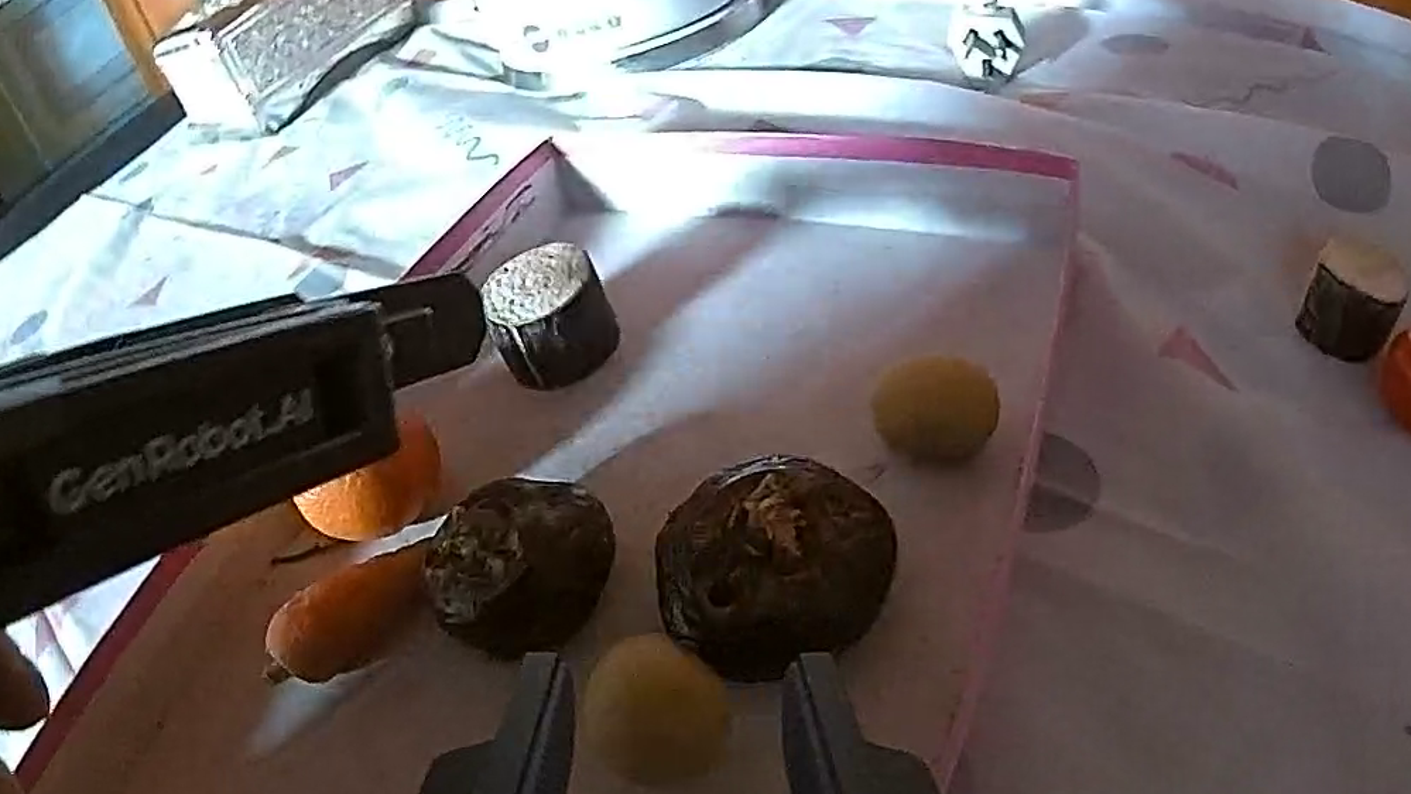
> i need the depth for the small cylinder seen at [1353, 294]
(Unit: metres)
0.180 metres.
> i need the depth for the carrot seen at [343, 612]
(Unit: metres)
0.189 metres.
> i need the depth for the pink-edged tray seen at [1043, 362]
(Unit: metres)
0.209 metres.
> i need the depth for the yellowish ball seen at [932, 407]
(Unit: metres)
0.186 metres.
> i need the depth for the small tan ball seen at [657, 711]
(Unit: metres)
0.153 metres.
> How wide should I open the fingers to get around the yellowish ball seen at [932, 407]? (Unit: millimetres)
29 millimetres.
